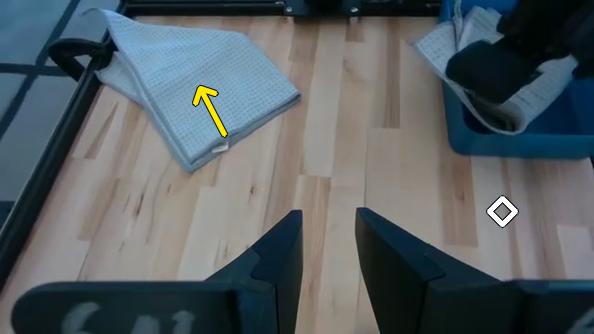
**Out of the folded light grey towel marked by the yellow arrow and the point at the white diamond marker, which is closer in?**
the point at the white diamond marker

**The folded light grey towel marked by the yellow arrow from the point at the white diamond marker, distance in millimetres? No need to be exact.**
455 mm

